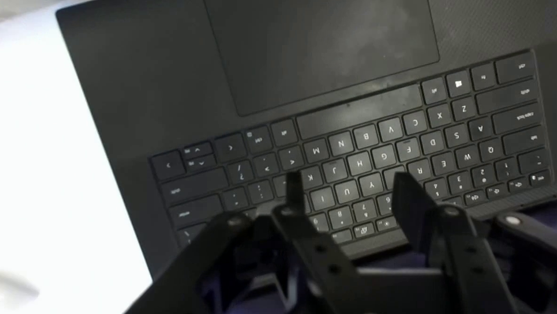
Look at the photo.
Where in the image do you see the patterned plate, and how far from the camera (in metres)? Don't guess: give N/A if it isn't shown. N/A
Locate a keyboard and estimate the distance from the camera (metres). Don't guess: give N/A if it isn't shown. x=362, y=163, 0.25 meters
